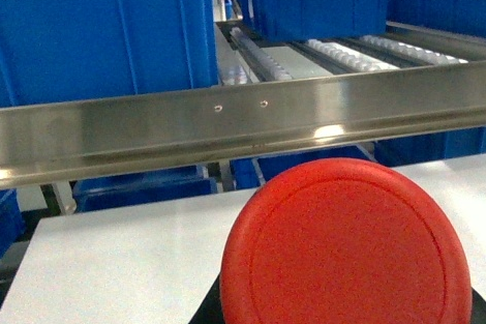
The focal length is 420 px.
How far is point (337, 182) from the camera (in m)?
0.069
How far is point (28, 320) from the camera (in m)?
0.430
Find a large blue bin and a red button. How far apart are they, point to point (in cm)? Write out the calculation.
Large blue bin: at (73, 32), depth ≈ 46.4 cm
Red button: at (348, 275), depth ≈ 6.5 cm
Offset across the image ≈ 28.5 cm
Depth offset = 46.4 - 6.5 = 39.9 cm
Straight-line distance = sqrt(offset across the image^2 + depth offset^2) = sqrt(28.5^2 + 39.9^2) = 49.0 cm
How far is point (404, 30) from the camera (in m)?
0.974
